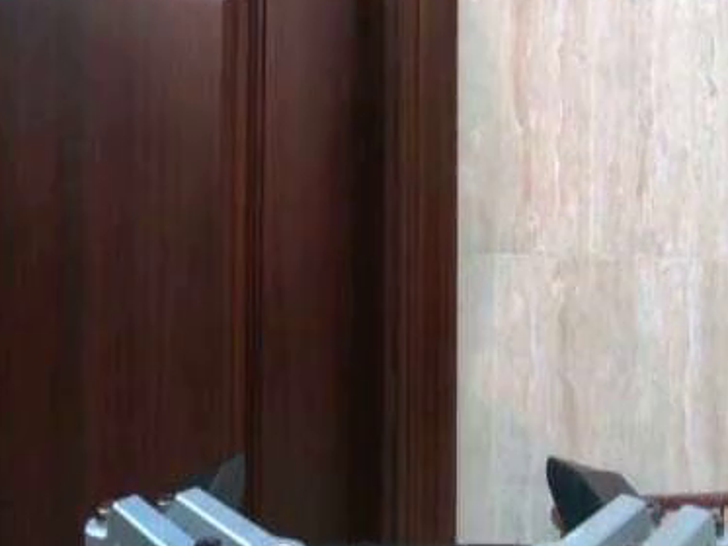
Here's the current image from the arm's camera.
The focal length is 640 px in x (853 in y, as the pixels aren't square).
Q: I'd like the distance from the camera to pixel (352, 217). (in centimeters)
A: about 73.7 cm
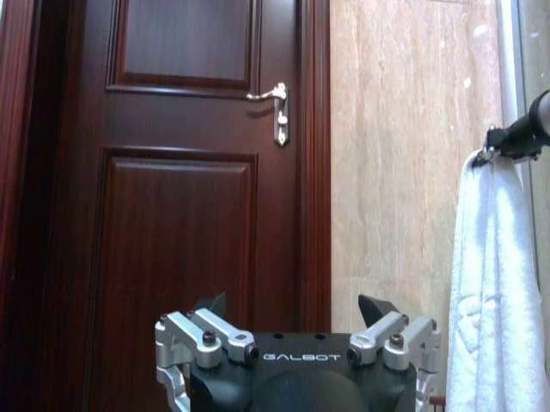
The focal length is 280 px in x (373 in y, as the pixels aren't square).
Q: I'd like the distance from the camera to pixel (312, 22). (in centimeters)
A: about 74.0 cm
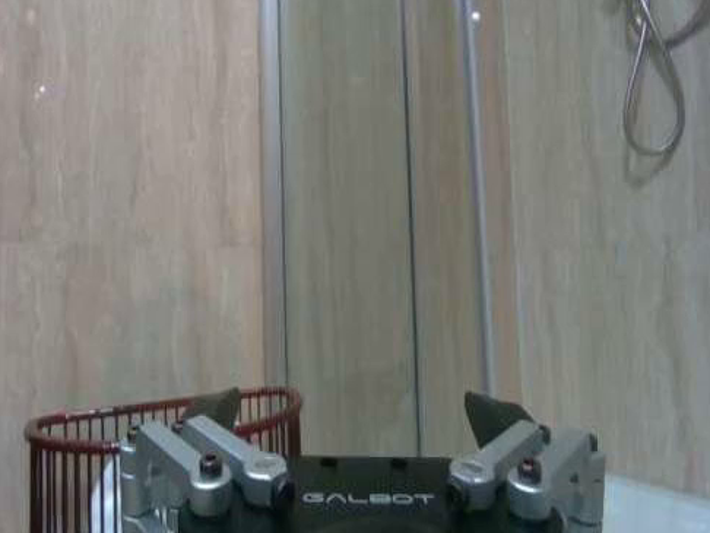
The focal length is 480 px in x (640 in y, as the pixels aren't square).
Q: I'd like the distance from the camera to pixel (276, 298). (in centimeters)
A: about 90.9 cm
